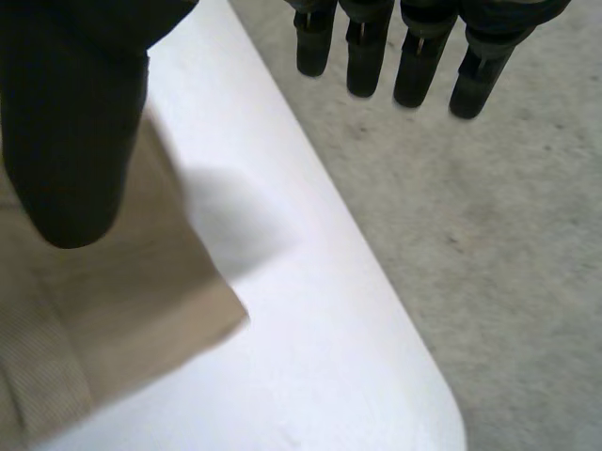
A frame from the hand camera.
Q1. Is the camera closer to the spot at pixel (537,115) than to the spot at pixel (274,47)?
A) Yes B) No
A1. A

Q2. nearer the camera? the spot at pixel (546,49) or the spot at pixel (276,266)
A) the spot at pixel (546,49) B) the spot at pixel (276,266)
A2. B

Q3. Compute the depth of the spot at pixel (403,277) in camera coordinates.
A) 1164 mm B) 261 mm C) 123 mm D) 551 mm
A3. D

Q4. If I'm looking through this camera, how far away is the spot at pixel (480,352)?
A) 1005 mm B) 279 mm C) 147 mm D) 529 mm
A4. D

